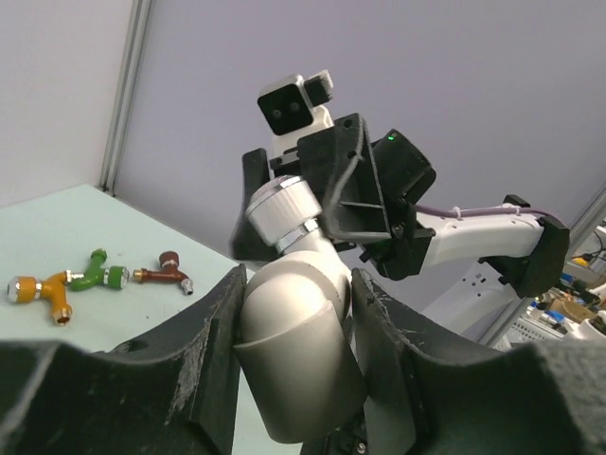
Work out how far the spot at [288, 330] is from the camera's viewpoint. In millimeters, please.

approximately 114 millimeters

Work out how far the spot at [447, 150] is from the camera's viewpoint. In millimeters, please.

approximately 757 millimeters

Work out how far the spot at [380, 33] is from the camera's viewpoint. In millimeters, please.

approximately 716 millimeters

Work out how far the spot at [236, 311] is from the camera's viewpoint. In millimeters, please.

approximately 117 millimeters

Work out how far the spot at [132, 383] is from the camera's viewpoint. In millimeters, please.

approximately 49 millimeters

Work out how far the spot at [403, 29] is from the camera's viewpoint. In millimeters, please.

approximately 705 millimeters

